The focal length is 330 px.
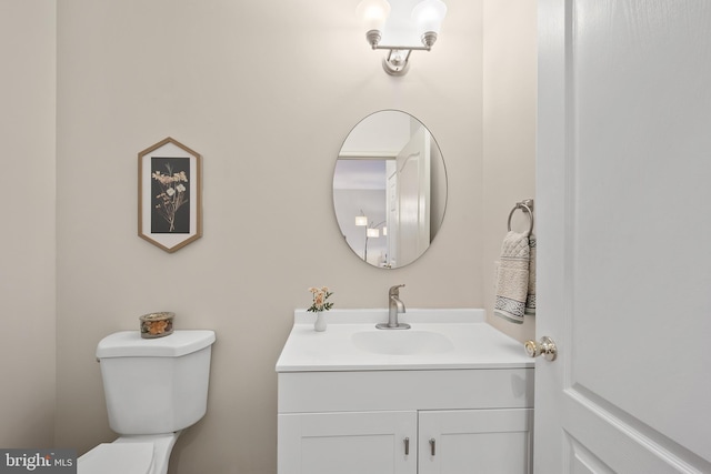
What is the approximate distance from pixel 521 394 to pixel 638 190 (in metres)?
0.72

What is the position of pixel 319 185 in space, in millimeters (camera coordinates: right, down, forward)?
(-165, -234, 1489)

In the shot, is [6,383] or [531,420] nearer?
[531,420]

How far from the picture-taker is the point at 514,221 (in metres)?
1.26

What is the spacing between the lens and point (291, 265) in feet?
4.85

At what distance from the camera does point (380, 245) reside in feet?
4.93

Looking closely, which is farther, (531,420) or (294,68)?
(294,68)

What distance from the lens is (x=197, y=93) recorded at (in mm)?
1456

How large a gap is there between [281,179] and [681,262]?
51.9 inches

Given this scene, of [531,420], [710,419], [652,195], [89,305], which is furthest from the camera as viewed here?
[89,305]

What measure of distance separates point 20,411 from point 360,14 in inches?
81.9

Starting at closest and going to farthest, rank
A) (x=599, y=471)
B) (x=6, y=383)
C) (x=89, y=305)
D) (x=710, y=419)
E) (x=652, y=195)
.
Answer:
(x=710, y=419) < (x=652, y=195) < (x=599, y=471) < (x=6, y=383) < (x=89, y=305)

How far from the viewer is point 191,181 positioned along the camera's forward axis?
1443 mm

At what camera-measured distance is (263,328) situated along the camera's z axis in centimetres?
147

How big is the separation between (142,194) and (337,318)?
3.34 feet

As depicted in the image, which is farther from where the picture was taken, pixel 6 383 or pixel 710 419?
pixel 6 383

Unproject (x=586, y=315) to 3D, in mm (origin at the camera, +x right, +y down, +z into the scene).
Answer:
(505, 173, 714)

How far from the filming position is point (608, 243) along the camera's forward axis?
65cm

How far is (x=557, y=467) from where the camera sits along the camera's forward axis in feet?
2.64

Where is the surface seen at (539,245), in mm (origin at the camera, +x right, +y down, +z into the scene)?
(503, 24, 891)

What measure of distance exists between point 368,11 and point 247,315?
1391 mm

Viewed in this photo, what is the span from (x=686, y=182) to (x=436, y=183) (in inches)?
40.8

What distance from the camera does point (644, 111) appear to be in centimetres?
57
